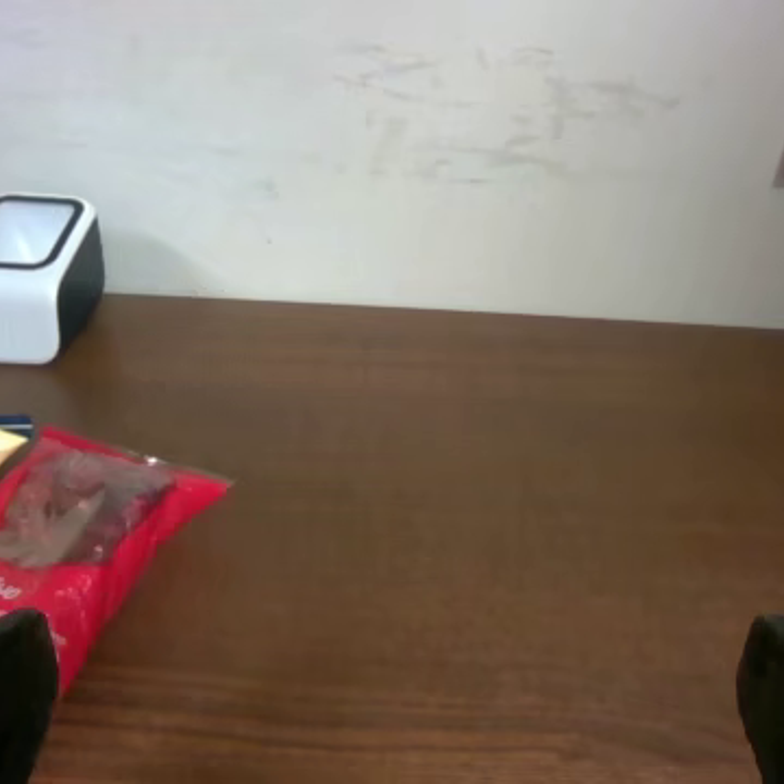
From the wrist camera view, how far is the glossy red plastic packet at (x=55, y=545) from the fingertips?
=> About 25.4 cm from the glossy red plastic packet at (x=55, y=545).
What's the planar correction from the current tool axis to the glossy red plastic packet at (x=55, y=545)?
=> Aligning the claw with the glossy red plastic packet at (x=55, y=545) in the gripper frame takes 14.6 cm left and 11.5 cm down.
